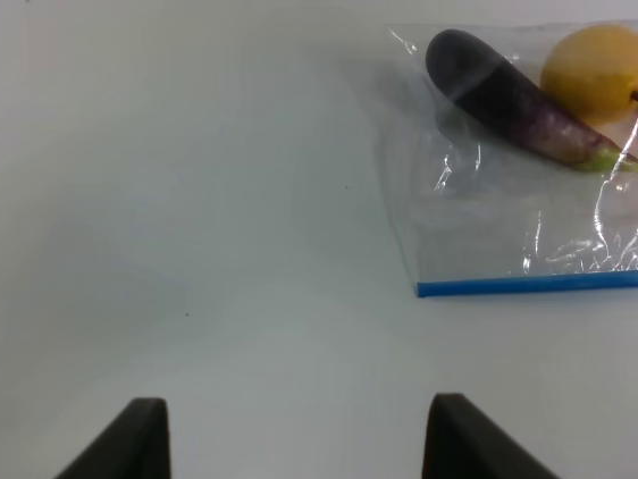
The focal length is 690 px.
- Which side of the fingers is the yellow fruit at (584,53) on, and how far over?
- 7.5 inches to the right
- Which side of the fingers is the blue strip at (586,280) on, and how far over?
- 6.8 inches to the right
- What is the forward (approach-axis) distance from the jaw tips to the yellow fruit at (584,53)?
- approximately 14.0 inches
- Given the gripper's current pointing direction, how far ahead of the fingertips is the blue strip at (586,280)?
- approximately 10.3 inches
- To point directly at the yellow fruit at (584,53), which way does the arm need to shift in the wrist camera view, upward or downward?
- up
